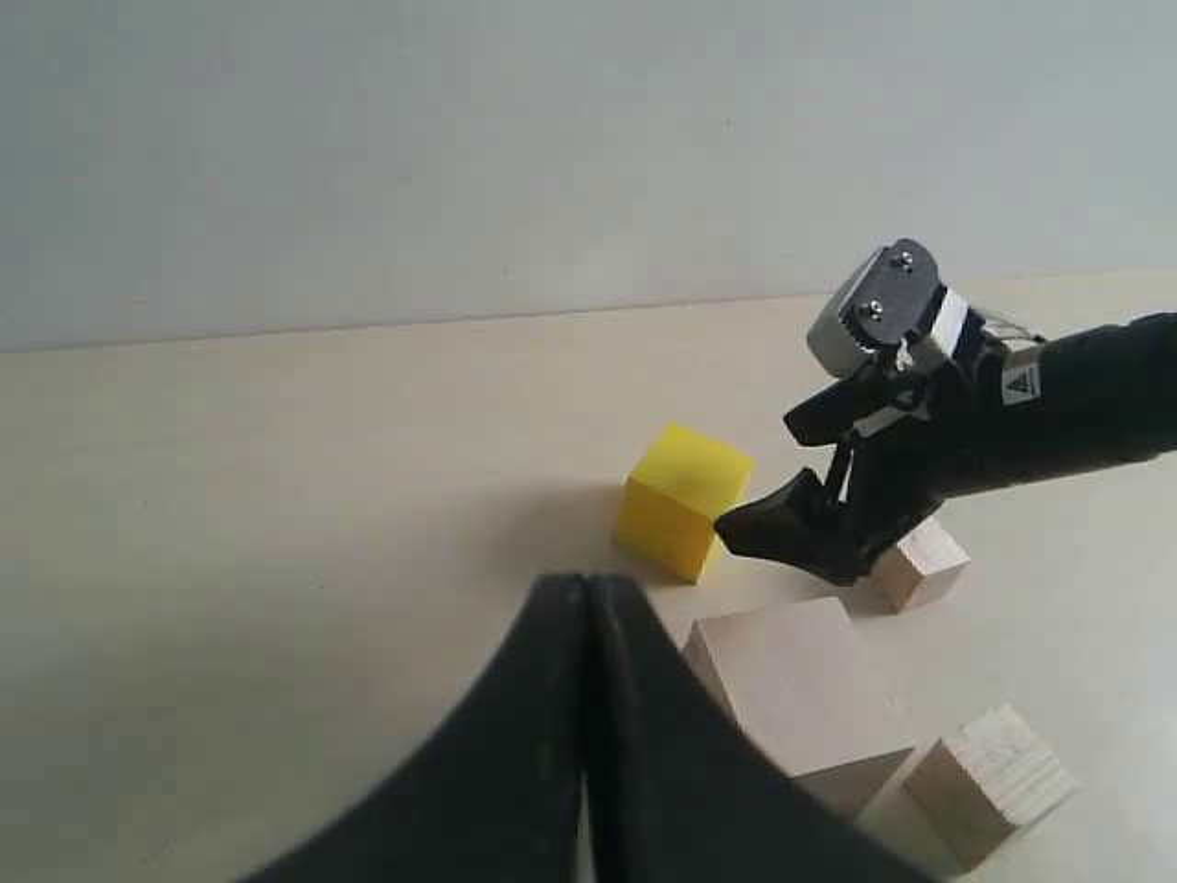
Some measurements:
Operator: If the photo were cut along a vertical line running between the yellow cube at column 692, row 477 and the smallest pale cube at column 990, row 780, which piece would hold the smallest pale cube at column 990, row 780, the right or left one?
Robot: right
Operator: To start with the leftmost of the two items in the image, which should the arm pick up, the smallest pale cube at column 990, row 780 or the yellow cube at column 692, row 477?
Robot: the yellow cube
Operator: If each object's y is its pixel distance from the top edge of the image, which is farther from zero, the yellow cube at column 692, row 477 or the smallest pale cube at column 990, row 780?
Robot: the smallest pale cube
Operator: After turning the picture upside down, would the largest pale wood cube at column 786, row 670 end up nearer the top edge than the yellow cube at column 692, row 477?
Robot: yes
